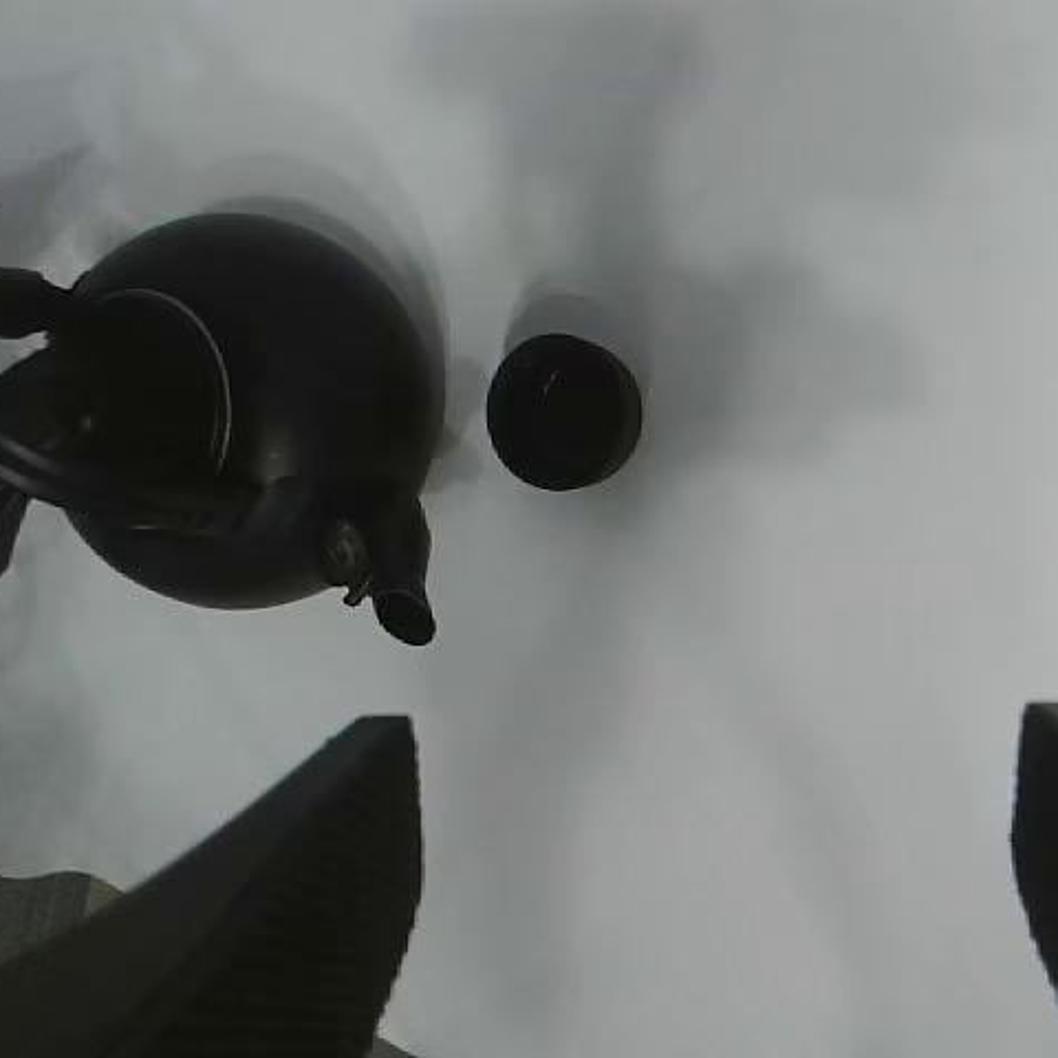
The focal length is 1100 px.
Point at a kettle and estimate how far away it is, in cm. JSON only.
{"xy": [228, 408], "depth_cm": 33.8}
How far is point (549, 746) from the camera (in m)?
0.40
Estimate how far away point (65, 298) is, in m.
0.35
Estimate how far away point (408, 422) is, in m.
0.38
